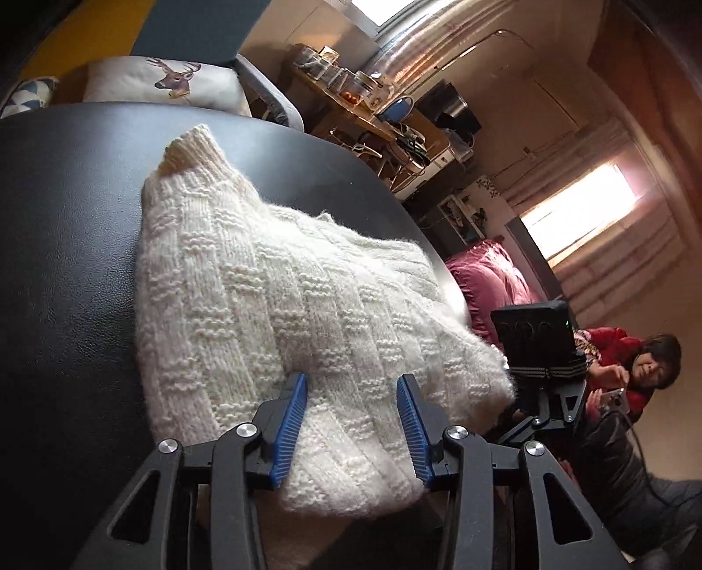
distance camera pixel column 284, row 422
Pixel column 284, row 422 has a depth from the camera of 8.6 cm.

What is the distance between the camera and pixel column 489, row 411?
The distance between the lens and pixel column 489, row 411 is 17.0 cm.

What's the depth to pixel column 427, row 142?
From the viewpoint of this photo, pixel column 427, row 142 is 170.7 cm away.

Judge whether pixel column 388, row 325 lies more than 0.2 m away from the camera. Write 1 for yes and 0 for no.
0

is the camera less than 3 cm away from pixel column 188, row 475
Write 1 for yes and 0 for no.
0

